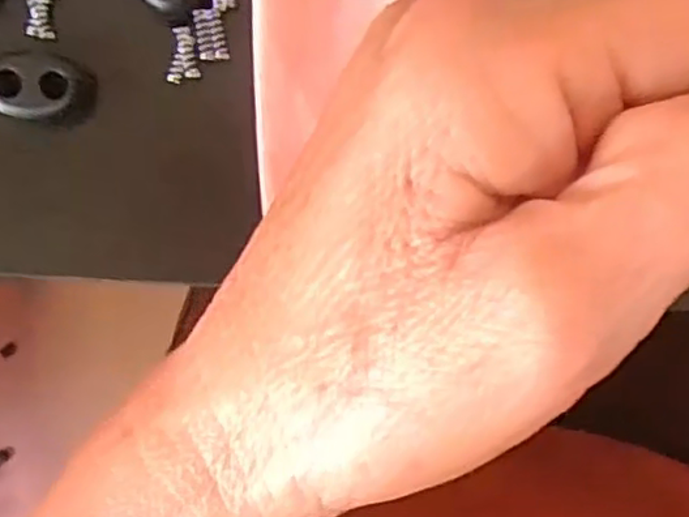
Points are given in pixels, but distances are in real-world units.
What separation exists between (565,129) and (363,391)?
0.045 m

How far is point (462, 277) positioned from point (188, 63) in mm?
103

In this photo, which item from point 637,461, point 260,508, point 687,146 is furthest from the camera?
point 637,461

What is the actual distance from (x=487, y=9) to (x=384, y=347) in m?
0.048

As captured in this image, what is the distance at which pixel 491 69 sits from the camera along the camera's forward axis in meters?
0.104

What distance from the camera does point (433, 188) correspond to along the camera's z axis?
0.106 metres

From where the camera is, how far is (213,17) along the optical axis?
7.09 inches

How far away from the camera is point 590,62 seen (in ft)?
0.354

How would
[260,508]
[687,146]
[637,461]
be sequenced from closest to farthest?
1. [687,146]
2. [260,508]
3. [637,461]

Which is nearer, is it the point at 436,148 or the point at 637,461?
the point at 436,148

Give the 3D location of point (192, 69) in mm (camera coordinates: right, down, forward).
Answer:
(-34, -42, 180)

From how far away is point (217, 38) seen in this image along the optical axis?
0.590 feet

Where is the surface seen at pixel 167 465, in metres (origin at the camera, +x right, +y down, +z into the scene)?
(-0.029, 0.033, 0.128)

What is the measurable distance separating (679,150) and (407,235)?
0.037 m

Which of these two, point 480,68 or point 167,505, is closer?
point 480,68

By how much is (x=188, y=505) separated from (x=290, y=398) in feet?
0.086

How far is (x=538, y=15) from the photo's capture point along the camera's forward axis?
0.345 feet

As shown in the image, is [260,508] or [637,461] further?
[637,461]

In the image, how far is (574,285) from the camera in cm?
9.9

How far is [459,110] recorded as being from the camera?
0.105 metres

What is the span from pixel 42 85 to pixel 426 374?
11.8 cm

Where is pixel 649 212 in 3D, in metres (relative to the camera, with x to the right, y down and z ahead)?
(0.039, -0.006, 0.099)

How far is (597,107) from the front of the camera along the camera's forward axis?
111 millimetres
